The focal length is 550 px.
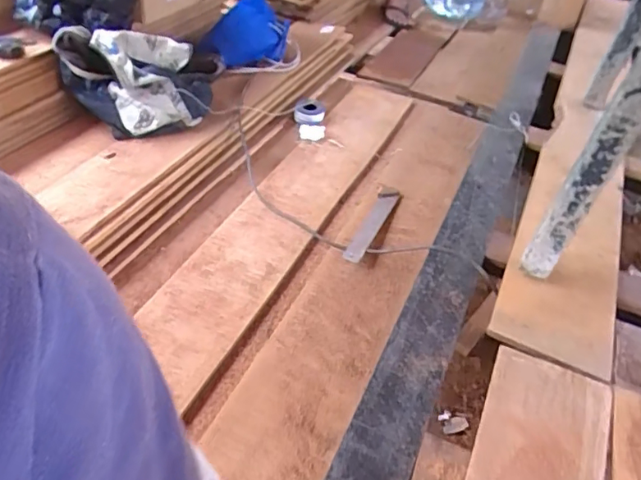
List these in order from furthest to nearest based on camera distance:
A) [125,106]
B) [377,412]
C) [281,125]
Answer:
[281,125] → [125,106] → [377,412]

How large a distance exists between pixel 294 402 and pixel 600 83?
1617 mm

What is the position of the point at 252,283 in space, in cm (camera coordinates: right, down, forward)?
(-13.3, 8.5, 106.3)

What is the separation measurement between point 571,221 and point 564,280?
15.0 cm

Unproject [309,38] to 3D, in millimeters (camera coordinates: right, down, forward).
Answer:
(-54, -927, 2497)

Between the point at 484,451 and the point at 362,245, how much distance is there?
524 mm

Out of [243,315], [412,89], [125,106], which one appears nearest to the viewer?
[243,315]

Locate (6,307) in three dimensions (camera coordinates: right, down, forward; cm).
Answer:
(-8.5, 1.8, 14.5)

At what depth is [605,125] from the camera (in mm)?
919

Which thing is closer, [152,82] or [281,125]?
[152,82]

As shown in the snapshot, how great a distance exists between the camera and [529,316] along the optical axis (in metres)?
0.991

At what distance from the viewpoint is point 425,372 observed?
2.832 feet

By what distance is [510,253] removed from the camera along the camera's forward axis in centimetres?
113.0

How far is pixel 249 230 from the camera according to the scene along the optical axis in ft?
4.054

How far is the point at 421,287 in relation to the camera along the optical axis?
1.013 meters

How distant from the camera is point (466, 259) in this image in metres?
1.089

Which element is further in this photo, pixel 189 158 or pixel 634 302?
pixel 189 158

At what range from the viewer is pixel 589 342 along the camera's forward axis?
94.3cm

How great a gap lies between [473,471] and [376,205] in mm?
718

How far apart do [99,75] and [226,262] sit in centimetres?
61.9

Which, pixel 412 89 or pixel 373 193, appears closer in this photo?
pixel 373 193

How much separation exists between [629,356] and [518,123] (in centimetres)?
114.1

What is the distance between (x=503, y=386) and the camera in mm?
830
